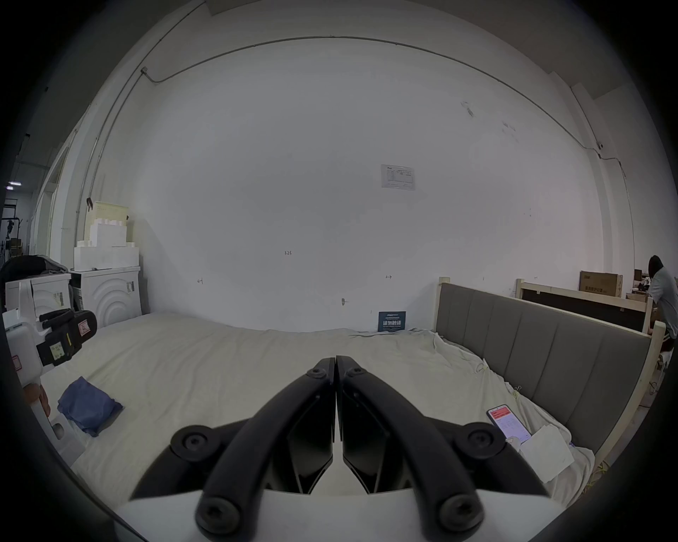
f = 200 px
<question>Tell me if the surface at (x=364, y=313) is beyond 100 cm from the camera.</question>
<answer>yes</answer>
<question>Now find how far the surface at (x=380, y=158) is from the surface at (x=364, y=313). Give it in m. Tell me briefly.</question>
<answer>The surface at (x=364, y=313) and the surface at (x=380, y=158) sit about 0.982 m from each other.</answer>
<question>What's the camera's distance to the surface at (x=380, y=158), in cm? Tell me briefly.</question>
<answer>The z-distance from the camera to the surface at (x=380, y=158) is 114.2 cm.</answer>
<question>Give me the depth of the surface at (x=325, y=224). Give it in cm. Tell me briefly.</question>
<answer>The surface at (x=325, y=224) appears at a camera distance of 116.2 cm.</answer>
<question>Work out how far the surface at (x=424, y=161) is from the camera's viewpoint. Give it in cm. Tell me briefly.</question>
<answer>Relative to the camera, the surface at (x=424, y=161) sits at a depth of 114.7 cm.</answer>
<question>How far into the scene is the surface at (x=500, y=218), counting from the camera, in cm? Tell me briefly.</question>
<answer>The distance from the camera to the surface at (x=500, y=218) is 117.9 cm.</answer>
